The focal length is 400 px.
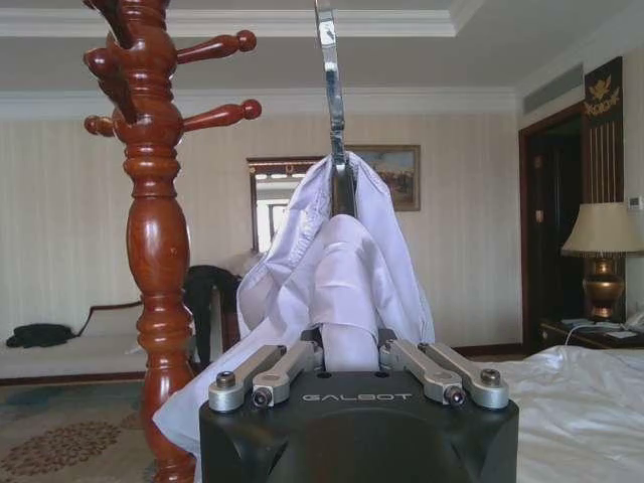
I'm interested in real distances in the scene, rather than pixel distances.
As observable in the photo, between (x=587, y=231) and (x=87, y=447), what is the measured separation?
328.0 cm

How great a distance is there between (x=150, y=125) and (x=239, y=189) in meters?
3.14

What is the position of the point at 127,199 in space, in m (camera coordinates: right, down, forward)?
(-1.734, -0.414, 3.471)

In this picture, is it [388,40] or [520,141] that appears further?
[520,141]

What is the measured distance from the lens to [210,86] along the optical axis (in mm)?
3418

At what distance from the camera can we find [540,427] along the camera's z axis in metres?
1.15

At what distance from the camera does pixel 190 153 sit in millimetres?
3534

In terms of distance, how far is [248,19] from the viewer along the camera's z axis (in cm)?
255.1

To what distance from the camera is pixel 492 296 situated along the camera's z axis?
3.77 metres

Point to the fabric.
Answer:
[351,262]

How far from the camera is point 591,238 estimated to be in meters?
2.38

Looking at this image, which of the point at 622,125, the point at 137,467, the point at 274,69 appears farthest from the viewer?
the point at 274,69

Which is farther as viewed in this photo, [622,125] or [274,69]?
[274,69]

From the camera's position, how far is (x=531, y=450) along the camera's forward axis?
1.02 metres

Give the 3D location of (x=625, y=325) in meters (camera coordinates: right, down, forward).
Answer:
(1.698, 0.445, 2.214)

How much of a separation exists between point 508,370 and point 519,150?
2748mm

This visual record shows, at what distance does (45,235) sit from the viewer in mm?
3457

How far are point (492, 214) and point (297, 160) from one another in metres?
1.91
